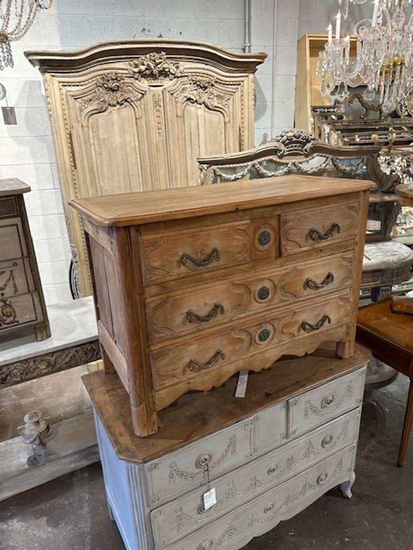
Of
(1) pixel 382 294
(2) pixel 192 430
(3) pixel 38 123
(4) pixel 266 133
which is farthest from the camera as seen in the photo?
(4) pixel 266 133

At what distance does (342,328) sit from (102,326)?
2.80 ft

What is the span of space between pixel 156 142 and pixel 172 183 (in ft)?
1.04

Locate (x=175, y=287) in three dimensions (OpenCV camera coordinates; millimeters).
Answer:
(-81, 34, 1038)

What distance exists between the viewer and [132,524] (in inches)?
48.4

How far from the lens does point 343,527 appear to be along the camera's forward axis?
158 cm

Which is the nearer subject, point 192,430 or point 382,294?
point 192,430

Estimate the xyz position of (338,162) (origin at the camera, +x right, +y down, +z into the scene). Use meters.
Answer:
(0.84, -0.72, 2.51)

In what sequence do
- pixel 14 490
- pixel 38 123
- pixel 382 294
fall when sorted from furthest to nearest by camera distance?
pixel 38 123
pixel 382 294
pixel 14 490

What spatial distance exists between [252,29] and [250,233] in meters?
2.97

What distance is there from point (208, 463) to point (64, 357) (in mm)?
813

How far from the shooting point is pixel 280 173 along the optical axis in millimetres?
2451

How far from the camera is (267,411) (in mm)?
1293

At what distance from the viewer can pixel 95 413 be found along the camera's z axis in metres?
1.41

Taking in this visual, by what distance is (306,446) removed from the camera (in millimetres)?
1453

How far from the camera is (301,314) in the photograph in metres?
1.29

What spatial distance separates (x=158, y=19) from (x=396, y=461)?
3.42 meters

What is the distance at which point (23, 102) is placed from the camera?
9.49ft

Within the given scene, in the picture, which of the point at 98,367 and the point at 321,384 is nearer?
the point at 321,384

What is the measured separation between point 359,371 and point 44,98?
2854 millimetres

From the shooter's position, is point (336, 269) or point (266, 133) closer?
point (336, 269)

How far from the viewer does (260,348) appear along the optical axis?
1.24 meters

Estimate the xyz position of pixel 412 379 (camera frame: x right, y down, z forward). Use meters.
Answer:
(0.90, 0.46, 1.71)
